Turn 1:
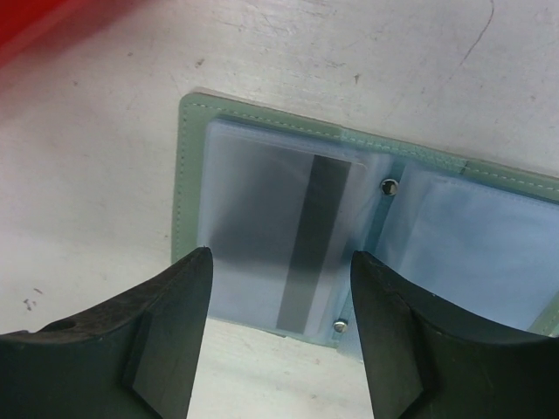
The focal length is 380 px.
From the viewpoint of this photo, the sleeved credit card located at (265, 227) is 149 millimeters away.
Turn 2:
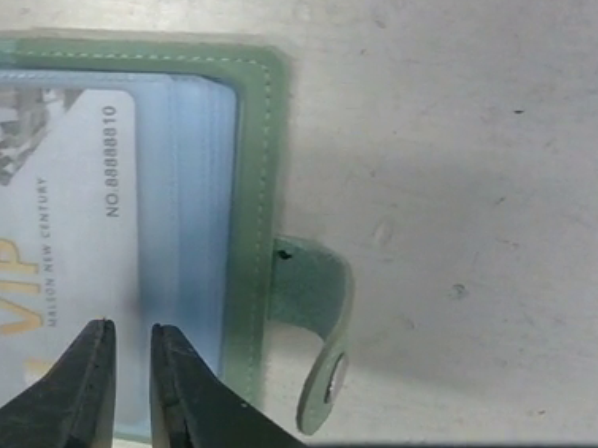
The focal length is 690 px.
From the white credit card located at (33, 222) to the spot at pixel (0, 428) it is 85 millimeters.
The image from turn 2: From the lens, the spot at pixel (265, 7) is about 143 millimeters away.
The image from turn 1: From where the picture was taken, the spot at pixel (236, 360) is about 203 millimeters away.
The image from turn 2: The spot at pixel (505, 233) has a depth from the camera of 158 millimeters.
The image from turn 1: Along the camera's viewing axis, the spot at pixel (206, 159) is 145 millimeters out.
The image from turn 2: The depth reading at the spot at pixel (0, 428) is 79 millimeters.
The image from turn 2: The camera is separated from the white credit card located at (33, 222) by 156 millimeters.
